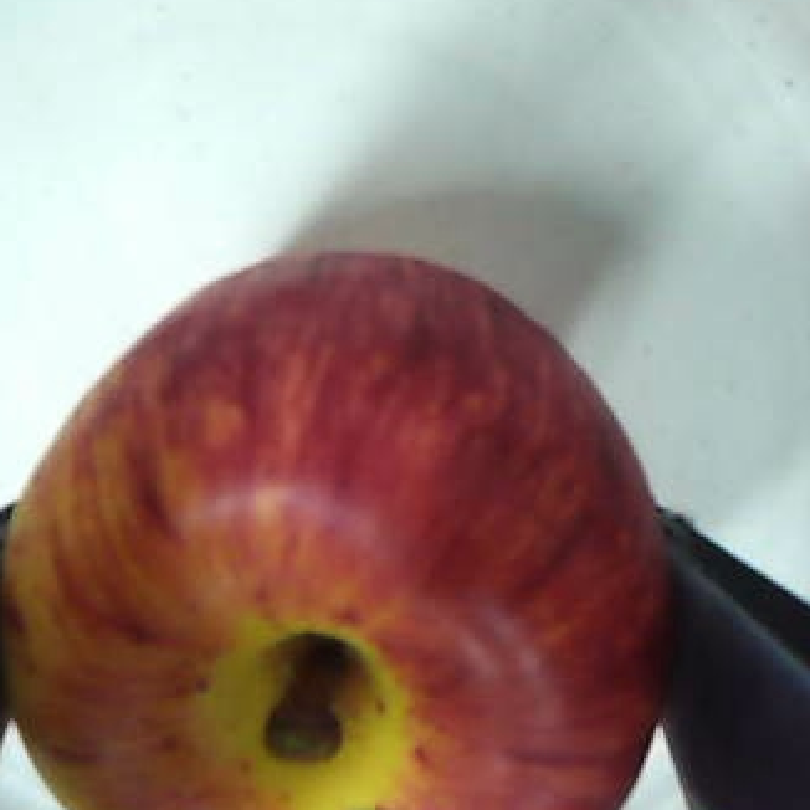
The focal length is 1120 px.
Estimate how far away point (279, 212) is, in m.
0.16
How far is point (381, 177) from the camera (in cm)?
15.9
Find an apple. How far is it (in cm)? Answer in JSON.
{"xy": [339, 550], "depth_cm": 9.3}
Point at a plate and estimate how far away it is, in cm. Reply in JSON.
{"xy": [18, 28], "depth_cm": 15.5}
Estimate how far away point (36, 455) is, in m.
0.17
